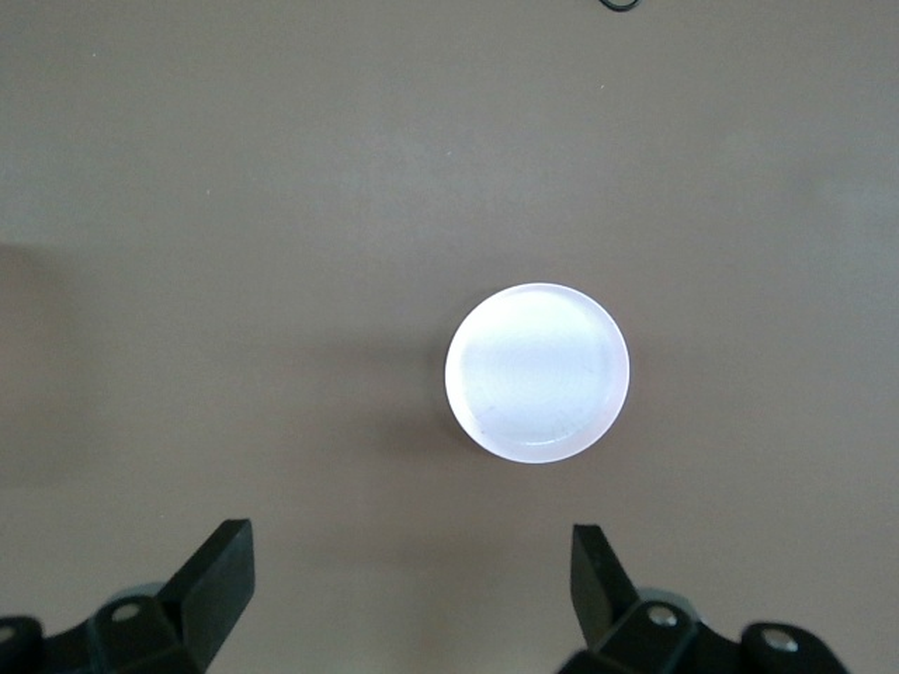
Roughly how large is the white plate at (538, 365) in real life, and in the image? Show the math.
Physical size: about 18.4 cm
Opposite edges: (445, 373), (628, 373)
Apparent size = 628 - 445 = 183 px
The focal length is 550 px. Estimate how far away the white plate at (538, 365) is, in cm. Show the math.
Depth = focal length * physical size / apparent size = 550 * 18.4 / 183 = 55.3 cm
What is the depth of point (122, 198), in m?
0.536
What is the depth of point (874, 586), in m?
0.599
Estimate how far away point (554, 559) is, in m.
0.595
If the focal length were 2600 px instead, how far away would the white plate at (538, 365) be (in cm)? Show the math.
Depth = focal length * physical size / apparent size = 2600 * 18.4 / 183 = 261.4 cm
